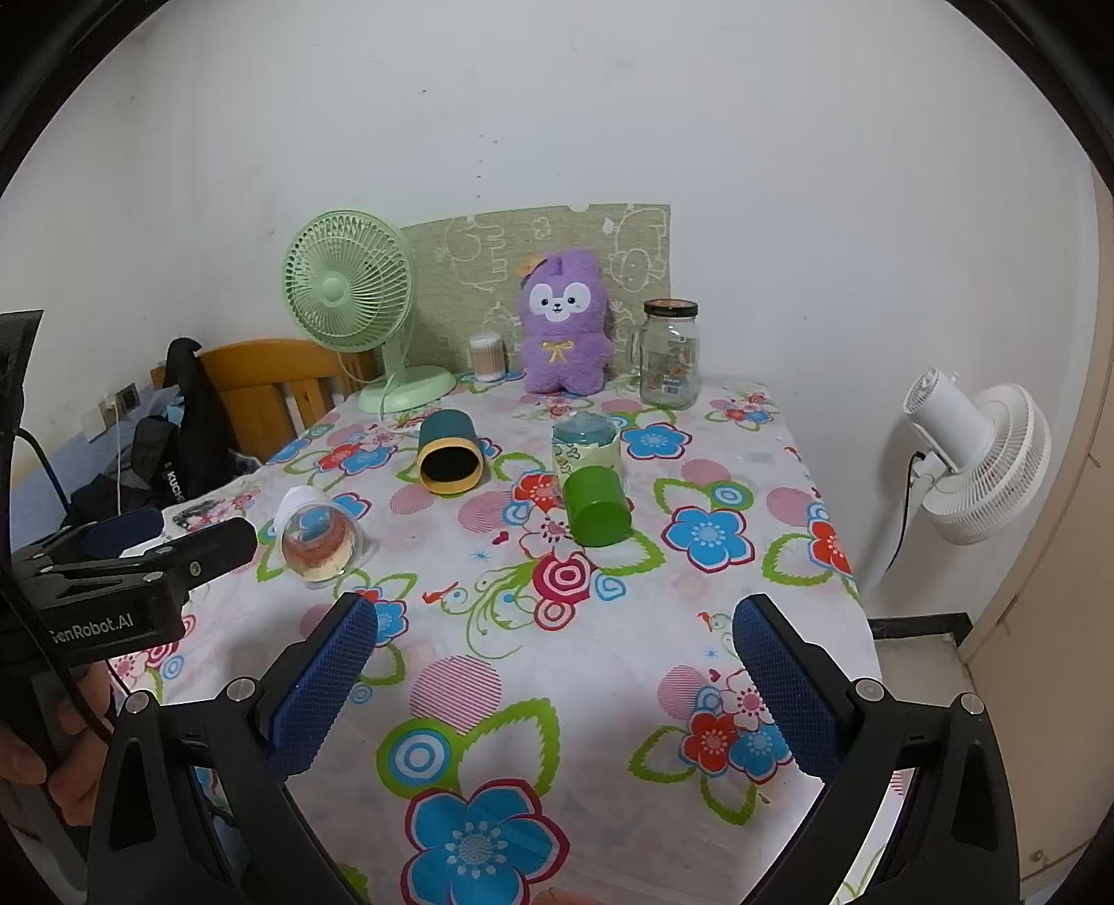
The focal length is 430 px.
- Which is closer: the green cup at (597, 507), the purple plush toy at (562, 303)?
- the green cup
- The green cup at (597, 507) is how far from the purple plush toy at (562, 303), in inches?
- 15in
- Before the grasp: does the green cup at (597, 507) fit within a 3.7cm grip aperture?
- no
